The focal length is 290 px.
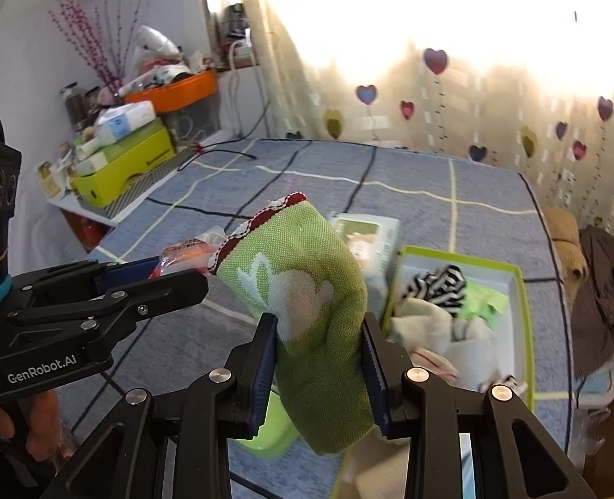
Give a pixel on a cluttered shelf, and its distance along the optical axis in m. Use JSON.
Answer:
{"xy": [132, 150], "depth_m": 0.597}

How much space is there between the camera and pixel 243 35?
2.098 ft

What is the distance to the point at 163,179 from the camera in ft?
2.113

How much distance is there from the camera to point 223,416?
0.066m

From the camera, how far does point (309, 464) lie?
19.3 cm

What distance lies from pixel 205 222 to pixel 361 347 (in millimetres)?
415

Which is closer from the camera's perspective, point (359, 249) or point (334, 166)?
point (359, 249)

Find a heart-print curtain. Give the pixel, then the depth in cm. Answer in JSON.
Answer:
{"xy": [478, 72], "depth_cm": 42.9}

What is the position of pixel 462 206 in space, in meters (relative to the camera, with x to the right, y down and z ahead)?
(0.254, -0.070, 0.413)

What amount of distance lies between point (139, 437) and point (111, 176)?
0.709 m

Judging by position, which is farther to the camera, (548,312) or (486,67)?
(486,67)

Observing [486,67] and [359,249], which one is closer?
[359,249]

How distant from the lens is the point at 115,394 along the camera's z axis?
0.245 m

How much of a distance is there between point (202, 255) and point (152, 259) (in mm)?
40

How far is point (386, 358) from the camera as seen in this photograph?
3.39 inches

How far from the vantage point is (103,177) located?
0.539m

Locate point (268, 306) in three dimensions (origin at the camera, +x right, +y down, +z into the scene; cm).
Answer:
(-1.5, 2.3, 11.0)

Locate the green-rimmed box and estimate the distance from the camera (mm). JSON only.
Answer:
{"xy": [522, 303], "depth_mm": 243}

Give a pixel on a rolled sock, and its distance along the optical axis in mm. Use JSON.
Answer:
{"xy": [316, 326], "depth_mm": 106}

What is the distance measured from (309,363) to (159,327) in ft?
0.932

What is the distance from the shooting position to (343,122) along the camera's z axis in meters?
0.608
